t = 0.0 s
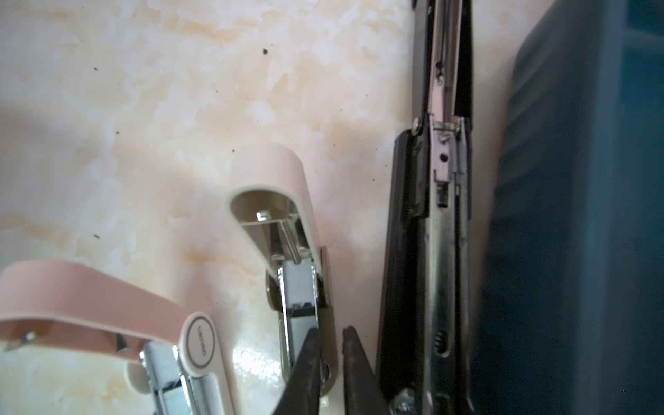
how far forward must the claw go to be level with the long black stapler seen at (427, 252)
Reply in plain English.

Roughly 0.018 m ahead of the tips.

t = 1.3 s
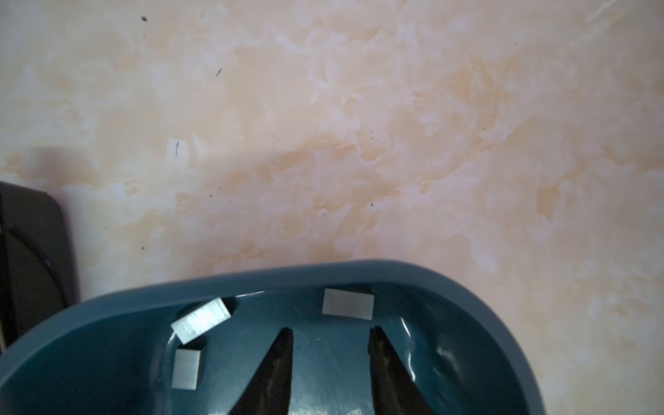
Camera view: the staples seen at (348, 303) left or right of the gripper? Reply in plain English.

Right for the staples seen at (348, 303).

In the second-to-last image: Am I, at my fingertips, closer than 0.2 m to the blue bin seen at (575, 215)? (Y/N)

Y

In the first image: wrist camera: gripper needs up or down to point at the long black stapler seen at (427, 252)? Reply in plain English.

In the picture, up.

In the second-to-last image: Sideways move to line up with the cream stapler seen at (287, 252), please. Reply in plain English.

0.016 m to the left, more or less.

